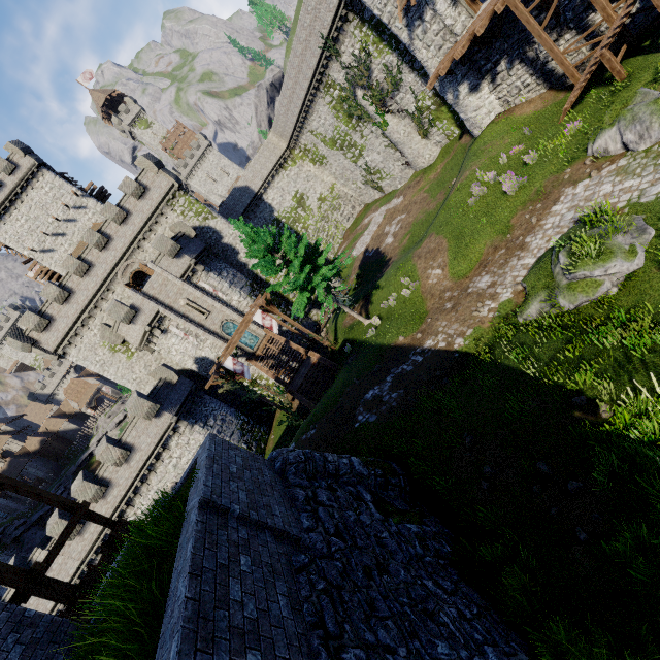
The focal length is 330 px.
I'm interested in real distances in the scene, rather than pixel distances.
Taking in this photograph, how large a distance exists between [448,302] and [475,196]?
24.8 ft

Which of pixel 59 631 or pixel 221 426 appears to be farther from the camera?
pixel 221 426

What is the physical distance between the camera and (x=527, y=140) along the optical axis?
19.2 meters

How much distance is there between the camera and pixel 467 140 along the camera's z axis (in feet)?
89.4

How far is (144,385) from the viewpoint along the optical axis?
3294 cm

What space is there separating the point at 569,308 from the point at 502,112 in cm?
1712

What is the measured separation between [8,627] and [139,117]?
91260mm

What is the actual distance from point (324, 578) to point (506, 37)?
26974mm

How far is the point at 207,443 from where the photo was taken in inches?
317

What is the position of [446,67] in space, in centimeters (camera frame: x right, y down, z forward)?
(701, -1587, 1995)

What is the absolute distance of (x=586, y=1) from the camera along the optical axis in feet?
50.8

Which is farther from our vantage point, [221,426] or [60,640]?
[221,426]

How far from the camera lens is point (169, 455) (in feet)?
88.5

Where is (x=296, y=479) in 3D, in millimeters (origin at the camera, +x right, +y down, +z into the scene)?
(-861, 3828, 8477)

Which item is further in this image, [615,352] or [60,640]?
[615,352]

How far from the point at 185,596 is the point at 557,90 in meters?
27.0

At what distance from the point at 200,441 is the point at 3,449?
60.8m

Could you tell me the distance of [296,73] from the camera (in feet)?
106

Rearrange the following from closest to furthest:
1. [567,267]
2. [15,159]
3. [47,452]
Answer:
[567,267] → [15,159] → [47,452]

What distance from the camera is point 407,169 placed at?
121 ft

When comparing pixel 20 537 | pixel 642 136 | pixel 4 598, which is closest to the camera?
pixel 642 136

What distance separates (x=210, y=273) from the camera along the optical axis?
31484 mm

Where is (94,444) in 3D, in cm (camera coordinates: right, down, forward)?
(-4133, 2017, 5788)
